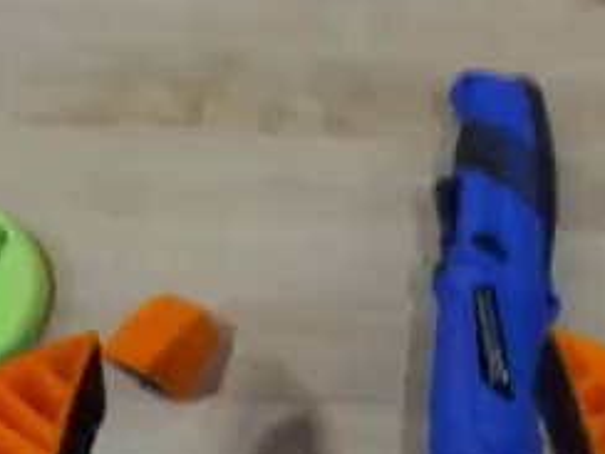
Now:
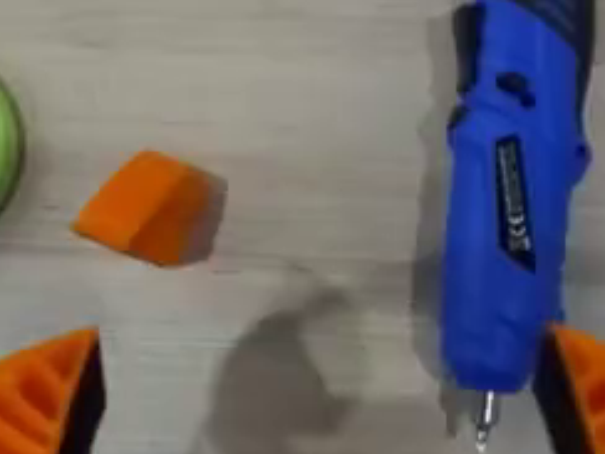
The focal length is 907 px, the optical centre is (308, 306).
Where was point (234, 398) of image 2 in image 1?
out of view
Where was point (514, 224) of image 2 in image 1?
[493, 359]
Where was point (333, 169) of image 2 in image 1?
[331, 318]
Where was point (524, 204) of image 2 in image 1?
[501, 342]
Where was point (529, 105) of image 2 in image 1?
[502, 259]
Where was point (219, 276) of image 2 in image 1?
[227, 412]
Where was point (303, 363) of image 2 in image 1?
out of view
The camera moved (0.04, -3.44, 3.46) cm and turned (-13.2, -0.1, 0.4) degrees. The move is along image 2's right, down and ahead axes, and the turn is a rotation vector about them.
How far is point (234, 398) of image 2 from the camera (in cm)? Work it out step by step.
Match in image 1: out of view, so can't triangulate
Depth ≈ 38.1 cm
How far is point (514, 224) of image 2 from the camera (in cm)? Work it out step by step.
Match in image 1: (493, 359)
Lens distortion: small
Without the rotation = (493, 359) rotated by (13.2, 0.1, -0.4) degrees = (497, 147)
Shift in y = 147 − 224 = -77 px
Pixels from centre = 147 − 306 = -159 px
Depth = (focal length × move down − pixels from centre × move ahead) ÷ shift = (907 × (-3.44) − (-159) × 3.46) ÷ (-77) = (-3120.08 − (-550.14)) ÷ (-77) = -2569.94 ÷ (-77) = 33.4 cm
